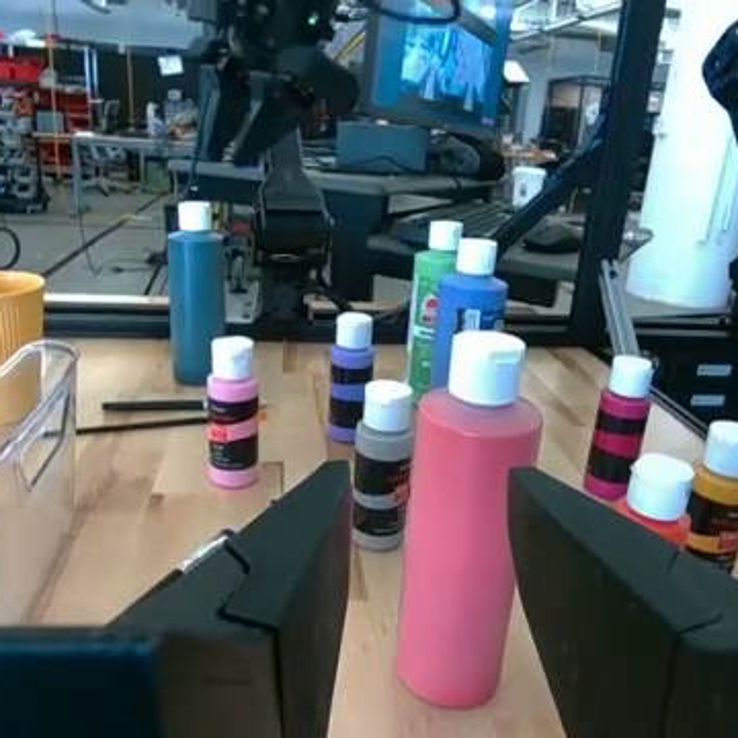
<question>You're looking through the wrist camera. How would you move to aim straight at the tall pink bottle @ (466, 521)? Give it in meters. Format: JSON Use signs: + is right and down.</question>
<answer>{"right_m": 0.028, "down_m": 0.091}</answer>
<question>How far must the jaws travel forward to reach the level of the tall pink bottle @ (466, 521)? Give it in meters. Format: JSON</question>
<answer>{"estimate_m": 0.134}</answer>
